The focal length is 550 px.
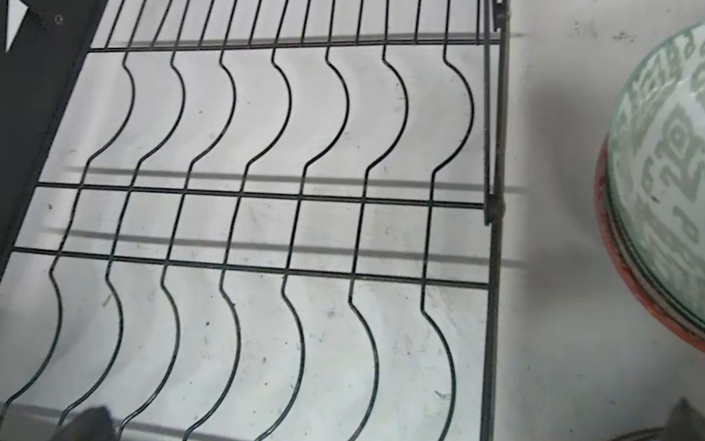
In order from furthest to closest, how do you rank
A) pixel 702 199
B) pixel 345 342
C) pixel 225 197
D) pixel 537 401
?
pixel 225 197 > pixel 345 342 > pixel 537 401 > pixel 702 199

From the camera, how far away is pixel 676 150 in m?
0.224

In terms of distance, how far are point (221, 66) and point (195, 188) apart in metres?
0.076

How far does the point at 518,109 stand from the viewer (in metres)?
0.298

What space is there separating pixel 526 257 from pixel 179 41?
0.862 feet

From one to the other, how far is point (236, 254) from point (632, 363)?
0.666 feet

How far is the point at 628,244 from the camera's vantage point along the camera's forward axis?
0.203 metres

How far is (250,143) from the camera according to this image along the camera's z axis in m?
0.328

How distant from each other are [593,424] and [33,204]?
1.138 ft

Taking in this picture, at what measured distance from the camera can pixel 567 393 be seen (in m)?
0.259

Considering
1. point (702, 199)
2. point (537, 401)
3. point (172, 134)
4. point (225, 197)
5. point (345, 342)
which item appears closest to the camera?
point (702, 199)

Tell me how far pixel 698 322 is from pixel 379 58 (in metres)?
0.212

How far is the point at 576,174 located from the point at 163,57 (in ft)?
0.906

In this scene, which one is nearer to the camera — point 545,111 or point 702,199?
point 702,199

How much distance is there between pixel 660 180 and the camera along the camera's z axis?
22.3 centimetres

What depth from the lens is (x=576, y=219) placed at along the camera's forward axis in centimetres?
27.5

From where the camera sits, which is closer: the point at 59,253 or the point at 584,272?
the point at 584,272

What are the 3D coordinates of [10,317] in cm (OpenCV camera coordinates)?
(-20.1, 5.0, 35.4)

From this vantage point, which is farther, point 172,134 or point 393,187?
point 172,134

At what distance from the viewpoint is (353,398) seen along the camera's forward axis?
0.920ft

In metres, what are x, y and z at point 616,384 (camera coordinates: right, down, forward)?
(0.119, 0.067, 0.255)

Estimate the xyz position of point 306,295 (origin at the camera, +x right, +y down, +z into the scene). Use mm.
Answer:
(-22, 34, 297)

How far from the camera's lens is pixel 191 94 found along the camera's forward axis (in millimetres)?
354
